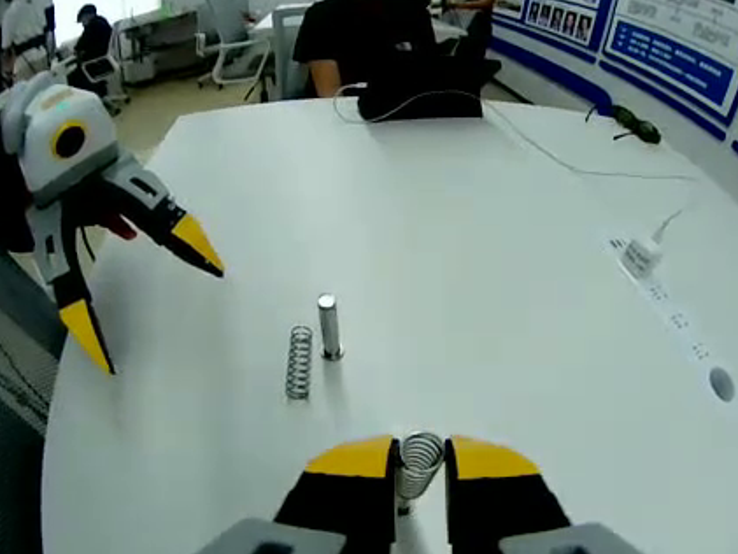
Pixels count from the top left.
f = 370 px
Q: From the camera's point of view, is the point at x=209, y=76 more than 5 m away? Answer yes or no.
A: no
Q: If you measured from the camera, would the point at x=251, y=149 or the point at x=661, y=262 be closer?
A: the point at x=661, y=262
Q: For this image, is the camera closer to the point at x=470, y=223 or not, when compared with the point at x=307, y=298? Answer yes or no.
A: no
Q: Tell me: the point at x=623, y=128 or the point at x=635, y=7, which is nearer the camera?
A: the point at x=623, y=128
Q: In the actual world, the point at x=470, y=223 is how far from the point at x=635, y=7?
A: 2.558 m
